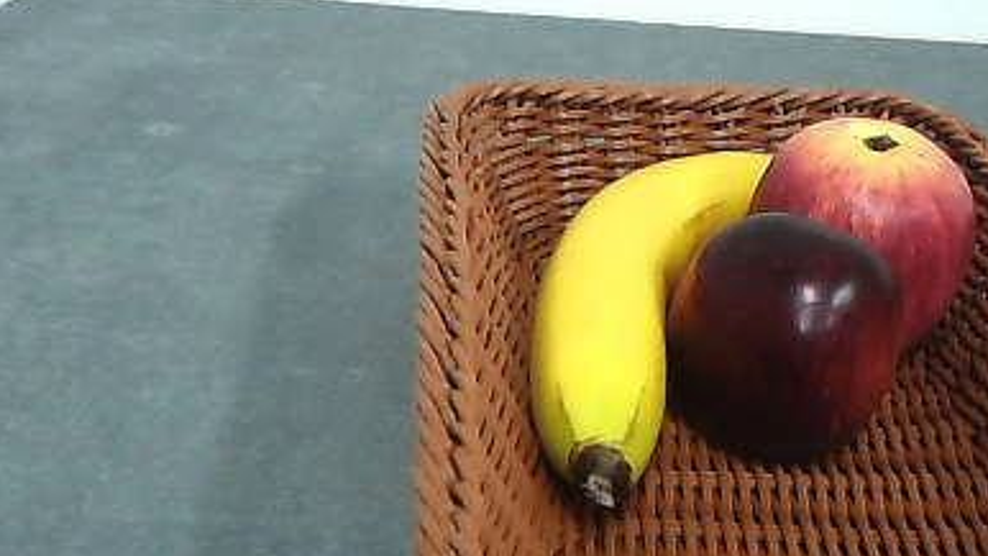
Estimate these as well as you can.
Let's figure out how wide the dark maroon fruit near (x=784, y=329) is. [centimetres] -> Around 6.0 cm across.
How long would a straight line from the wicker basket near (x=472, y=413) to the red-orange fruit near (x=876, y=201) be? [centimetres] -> That's roughly 15.6 cm.
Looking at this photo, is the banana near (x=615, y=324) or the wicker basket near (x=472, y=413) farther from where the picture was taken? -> The banana lies farther out.
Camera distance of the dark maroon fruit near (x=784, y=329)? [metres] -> The dark maroon fruit near (x=784, y=329) sits about 0.300 m away.
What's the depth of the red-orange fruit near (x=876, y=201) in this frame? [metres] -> The red-orange fruit near (x=876, y=201) sits about 0.337 m away.
